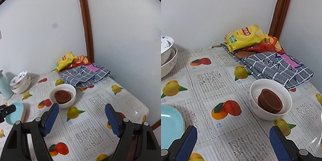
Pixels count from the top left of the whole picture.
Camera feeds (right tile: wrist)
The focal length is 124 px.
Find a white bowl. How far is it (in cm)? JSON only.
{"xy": [267, 113], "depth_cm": 27.3}
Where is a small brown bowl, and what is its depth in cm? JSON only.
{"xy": [270, 99], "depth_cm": 31.3}
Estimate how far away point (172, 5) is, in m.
0.339
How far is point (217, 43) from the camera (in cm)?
57.9
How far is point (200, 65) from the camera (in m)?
0.441
